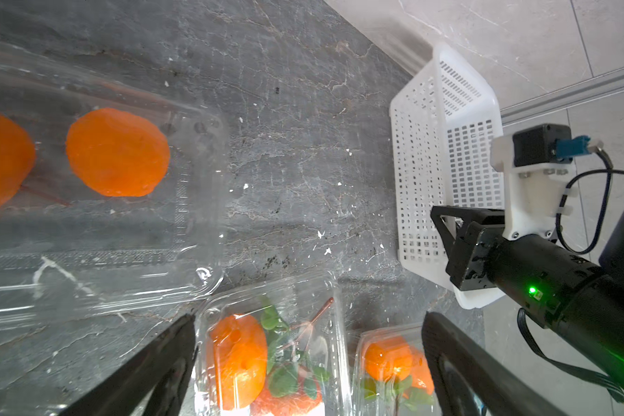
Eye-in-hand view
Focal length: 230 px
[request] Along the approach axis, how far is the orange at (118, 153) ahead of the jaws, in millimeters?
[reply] approximately 89 mm
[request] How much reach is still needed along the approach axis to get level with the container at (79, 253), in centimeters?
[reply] approximately 7.4 cm
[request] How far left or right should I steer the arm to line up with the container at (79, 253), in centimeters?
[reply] 17.1 cm left
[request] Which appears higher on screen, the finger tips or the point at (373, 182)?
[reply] the point at (373, 182)
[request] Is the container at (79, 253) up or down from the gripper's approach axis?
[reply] down
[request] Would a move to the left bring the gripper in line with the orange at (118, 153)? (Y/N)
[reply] Y
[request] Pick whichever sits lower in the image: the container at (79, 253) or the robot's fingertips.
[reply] the robot's fingertips
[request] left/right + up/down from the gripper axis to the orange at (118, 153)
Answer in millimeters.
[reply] 128 mm left, then 43 mm up
